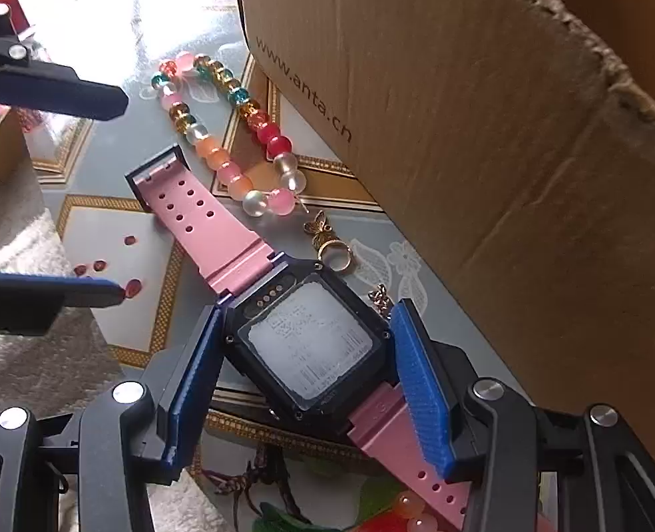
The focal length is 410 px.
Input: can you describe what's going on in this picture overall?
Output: a gripper with black and blue fingers is around a smartwatch with a pink strap, lying face down on a patterned surface. a loop of colorful beads and some gold-colored trinkets are nearby. a brown cardboard box takes up the upper right, and there's some pale fabric on the left.
Input: Is point (471, 124) less than 60 mm out from the lens?
Output: nope
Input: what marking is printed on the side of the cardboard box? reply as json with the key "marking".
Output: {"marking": "www.fantana"}
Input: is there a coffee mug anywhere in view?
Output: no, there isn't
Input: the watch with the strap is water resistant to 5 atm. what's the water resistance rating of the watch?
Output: 5 atm
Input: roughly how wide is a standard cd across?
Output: about 12 cm
